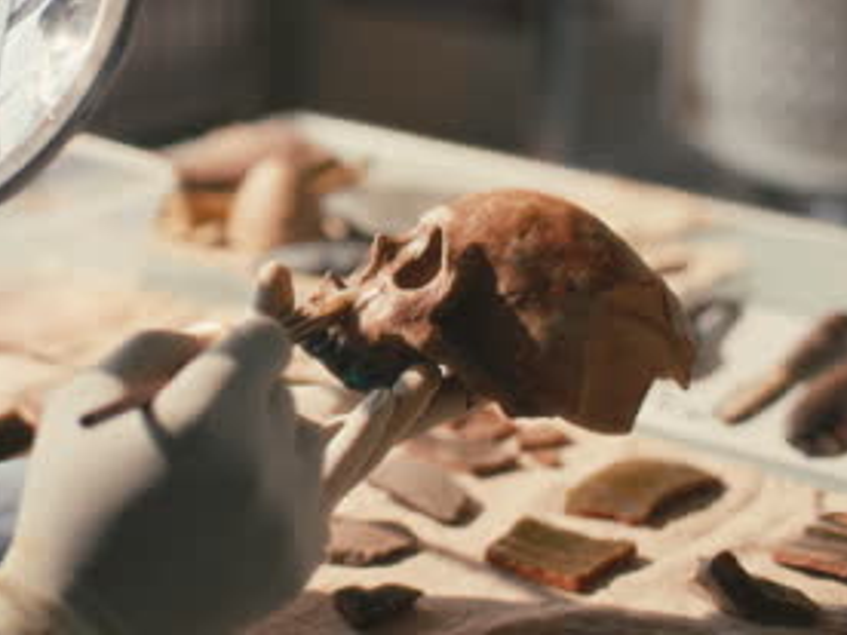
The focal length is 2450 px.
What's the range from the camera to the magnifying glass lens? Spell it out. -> One hundred three centimetres.
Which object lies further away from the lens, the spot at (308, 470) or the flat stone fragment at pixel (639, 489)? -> The flat stone fragment at pixel (639, 489).
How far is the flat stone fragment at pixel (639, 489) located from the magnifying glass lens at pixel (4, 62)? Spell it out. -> Forty centimetres.
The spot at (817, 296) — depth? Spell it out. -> One hundred forty-eight centimetres.
